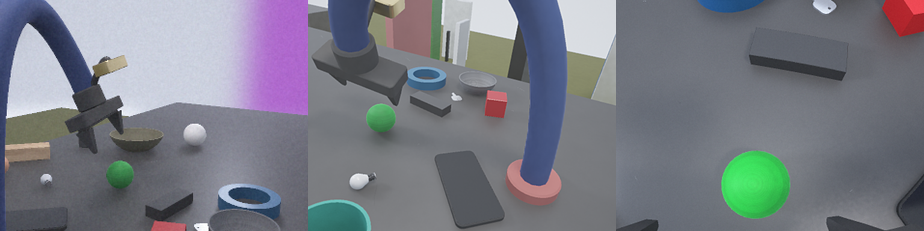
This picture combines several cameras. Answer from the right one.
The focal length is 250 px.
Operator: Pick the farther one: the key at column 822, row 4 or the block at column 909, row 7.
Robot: The key
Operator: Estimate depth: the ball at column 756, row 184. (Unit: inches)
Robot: Approximately 7 in
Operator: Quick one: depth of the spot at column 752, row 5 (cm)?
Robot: Approximately 29 cm
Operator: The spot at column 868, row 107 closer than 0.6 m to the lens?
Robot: Yes
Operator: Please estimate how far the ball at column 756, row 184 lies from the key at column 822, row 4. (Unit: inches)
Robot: Approximately 9 in
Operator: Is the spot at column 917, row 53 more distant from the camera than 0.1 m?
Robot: Yes
